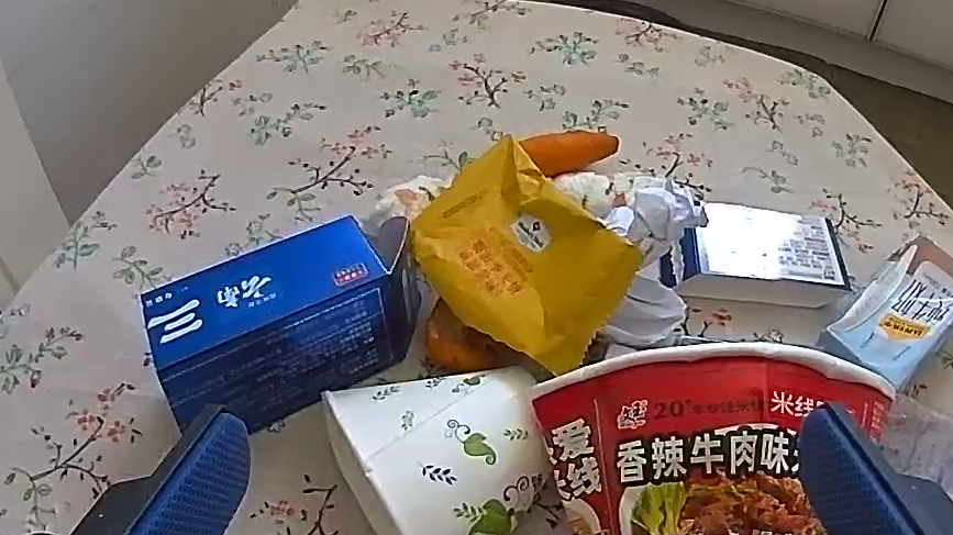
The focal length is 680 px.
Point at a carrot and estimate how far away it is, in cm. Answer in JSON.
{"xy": [573, 149], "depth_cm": 37.5}
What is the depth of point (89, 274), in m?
0.314
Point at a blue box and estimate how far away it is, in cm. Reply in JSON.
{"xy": [310, 313], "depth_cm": 25.9}
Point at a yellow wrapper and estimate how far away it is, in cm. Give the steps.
Position in the image: (506, 248)
Edge pixels: (467, 324), (575, 204)
Size in pixels = √((575 - 467)² + (324 - 204)²) = 161 px
Real size ≈ 6.9 cm
Depth = focal length × real size / size in pixels = 680 × 6.9 / 161 = 29.1 cm
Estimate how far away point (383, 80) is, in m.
0.455
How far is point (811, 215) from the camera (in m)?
0.378
